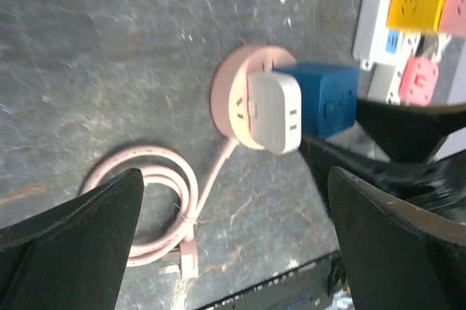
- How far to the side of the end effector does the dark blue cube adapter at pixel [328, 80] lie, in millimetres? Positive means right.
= 78
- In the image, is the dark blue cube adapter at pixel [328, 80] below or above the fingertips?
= above
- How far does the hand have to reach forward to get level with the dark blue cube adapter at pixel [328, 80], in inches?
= 4.8
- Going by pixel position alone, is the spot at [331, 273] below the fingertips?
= yes
